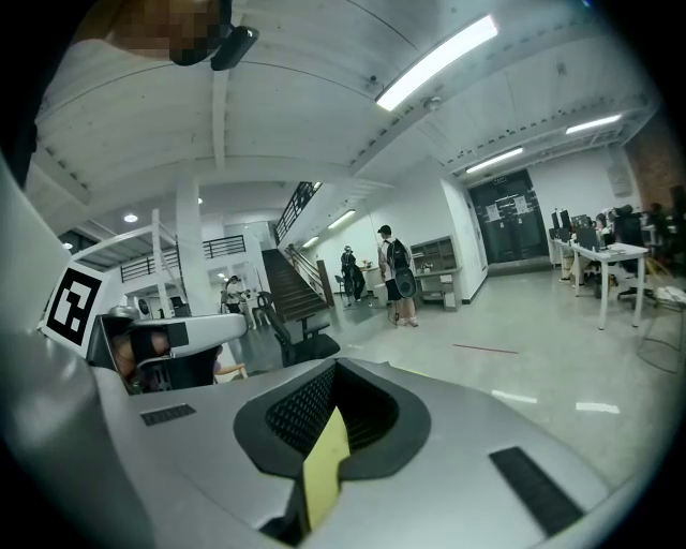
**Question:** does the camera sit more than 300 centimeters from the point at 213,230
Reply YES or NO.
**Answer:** YES

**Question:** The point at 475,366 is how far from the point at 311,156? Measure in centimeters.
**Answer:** 306.8 centimeters

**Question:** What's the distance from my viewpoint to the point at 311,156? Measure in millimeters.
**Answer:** 1913 millimeters

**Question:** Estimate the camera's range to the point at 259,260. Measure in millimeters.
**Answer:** 3465 millimeters

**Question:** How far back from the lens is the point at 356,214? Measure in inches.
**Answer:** 166.6 inches

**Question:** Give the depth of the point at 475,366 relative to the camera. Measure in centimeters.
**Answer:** 109.3 centimeters

